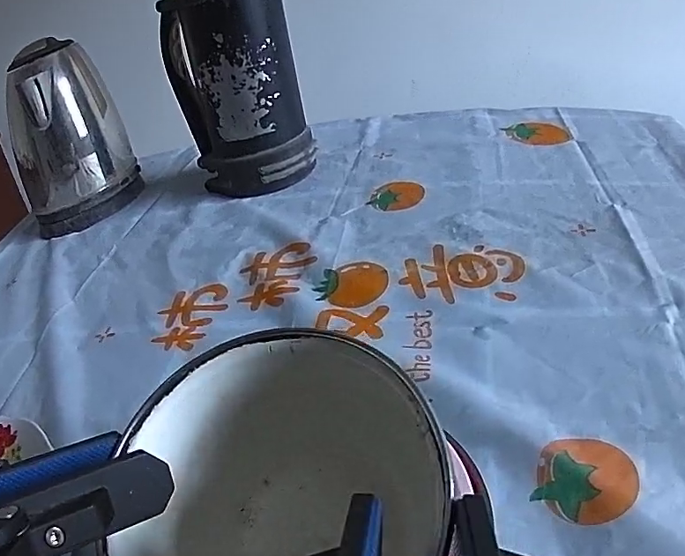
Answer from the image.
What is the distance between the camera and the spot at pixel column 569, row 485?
0.228 m.
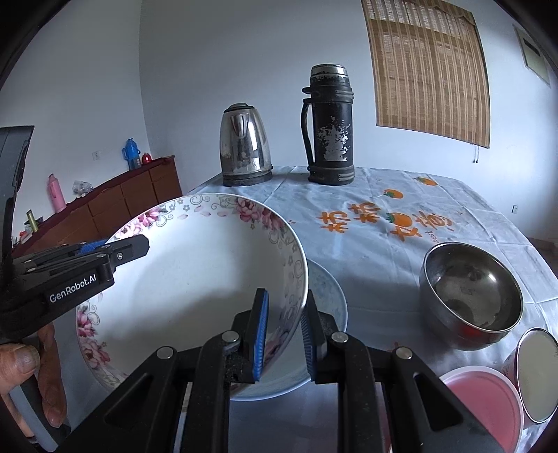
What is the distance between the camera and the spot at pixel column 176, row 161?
2.182 m.
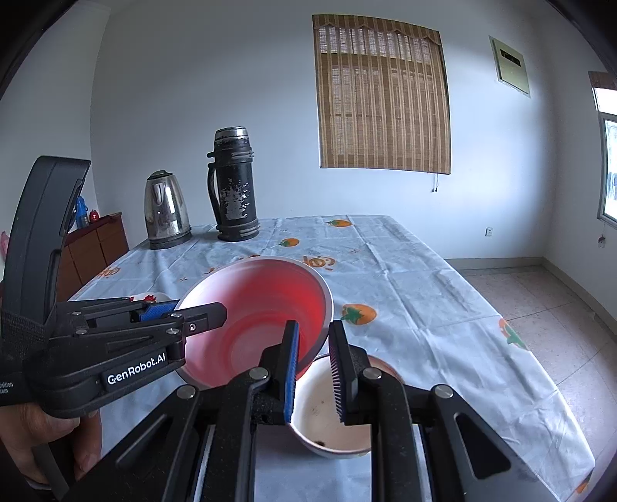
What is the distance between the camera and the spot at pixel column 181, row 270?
0.506 m.
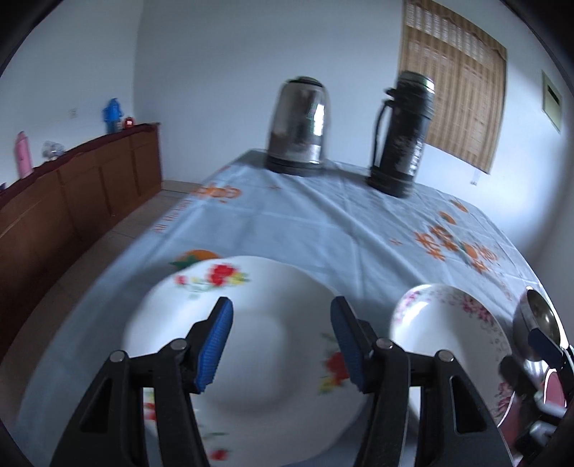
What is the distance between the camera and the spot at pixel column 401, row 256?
0.288 m.
